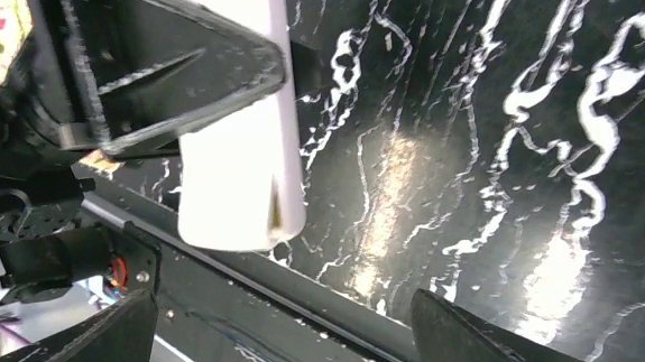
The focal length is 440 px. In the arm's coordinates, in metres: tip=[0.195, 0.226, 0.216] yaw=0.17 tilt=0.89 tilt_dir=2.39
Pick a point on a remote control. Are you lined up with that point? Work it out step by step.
Remote control: at (236, 139)
Going straight down, the gripper lands at: (458, 224)
Error right in the image ≈ -0.030 m
Error up in the image ≈ 0.055 m
Image right, in the arm's axes = (cos(yaw), sin(yaw)) = (cos(0.17), sin(0.17)) = (0.986, 0.169)
Image up, in the arm's axes = (-sin(yaw), cos(yaw)) = (-0.169, 0.986)
Move = error right * image right + error up * image up = -0.030 * (0.986, 0.169) + 0.055 * (-0.169, 0.986) = (-0.039, 0.049) m
New position = tip + move = (0.195, 0.226) + (-0.039, 0.049) = (0.156, 0.275) m
Length of the move = sqrt((-0.039)^2 + 0.049^2) = 0.063 m
Lined up (within 0.02 m)? 0.063 >= 0.02, so no
